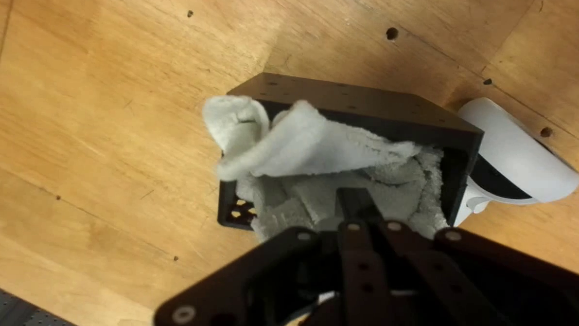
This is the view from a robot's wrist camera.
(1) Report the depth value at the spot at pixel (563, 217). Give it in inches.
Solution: 13.1 inches
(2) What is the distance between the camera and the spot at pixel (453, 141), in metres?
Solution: 0.183 metres
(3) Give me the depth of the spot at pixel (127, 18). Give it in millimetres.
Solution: 302 millimetres
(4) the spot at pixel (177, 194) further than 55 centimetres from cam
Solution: no
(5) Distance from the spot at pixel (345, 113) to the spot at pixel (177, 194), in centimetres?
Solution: 23.0 centimetres
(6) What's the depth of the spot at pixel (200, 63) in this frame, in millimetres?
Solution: 310 millimetres
